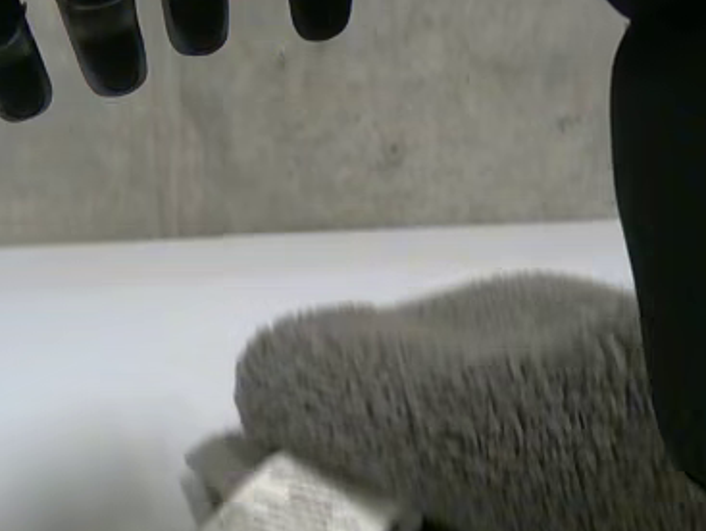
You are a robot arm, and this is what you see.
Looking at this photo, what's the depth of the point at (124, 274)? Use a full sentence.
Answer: From where the picture was taken, the point at (124, 274) is about 552 mm away.
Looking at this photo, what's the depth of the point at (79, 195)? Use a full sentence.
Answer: From where the picture was taken, the point at (79, 195) is about 630 mm away.
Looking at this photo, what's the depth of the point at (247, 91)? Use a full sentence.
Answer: From where the picture was taken, the point at (247, 91) is about 668 mm away.
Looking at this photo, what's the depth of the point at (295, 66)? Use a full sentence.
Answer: From where the picture was taken, the point at (295, 66) is about 680 mm away.
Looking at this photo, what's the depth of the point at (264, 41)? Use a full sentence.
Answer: From where the picture was taken, the point at (264, 41) is about 664 mm away.
